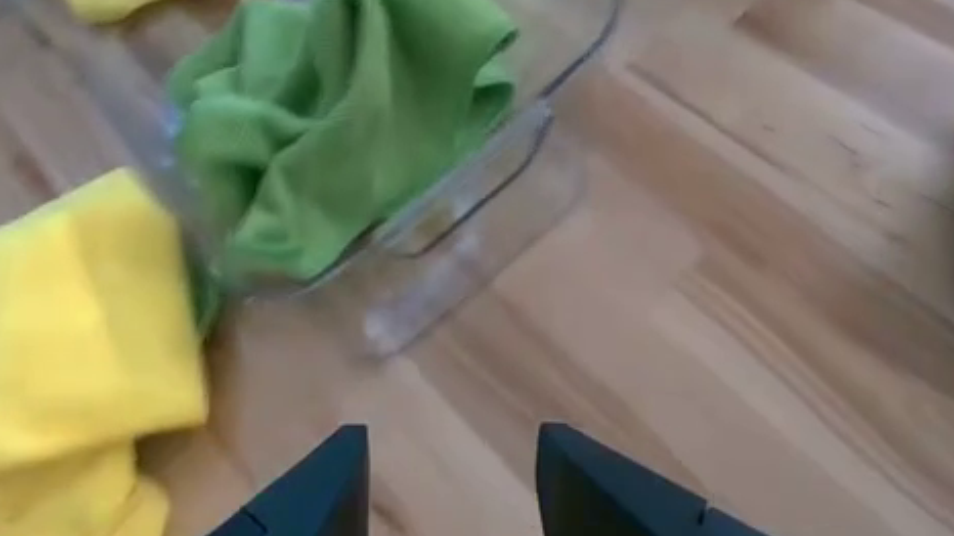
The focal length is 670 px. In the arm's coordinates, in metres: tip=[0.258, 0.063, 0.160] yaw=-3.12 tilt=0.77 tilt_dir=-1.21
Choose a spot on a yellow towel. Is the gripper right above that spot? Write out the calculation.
Yellow towel: pixel (97, 7)
Spot straight below the gripper: (557, 531)
Error right in the picture ≈ -0.262 m
Error up in the picture ≈ 0.329 m
Picture right, in the arm's axes = (cos(yaw), sin(yaw)) = (cos(-3.12), sin(-3.12)) = (-1.000, -0.022)
Picture up, in the arm's axes = (-sin(yaw), cos(yaw)) = (0.022, -1.000)
Move = error right × picture right + error up × picture up = -0.262 × (-1.000, -0.022) + 0.329 × (0.022, -1.000) = (0.269, -0.323) m
Target = tip + move = (0.258, 0.063) + (0.269, -0.323) = (0.527, -0.260) m
Distance to move = √(0.269² + (-0.323)²) = 0.420 m
Lined up (within 0.02 m)? 0.420 ≥ 0.02, so no
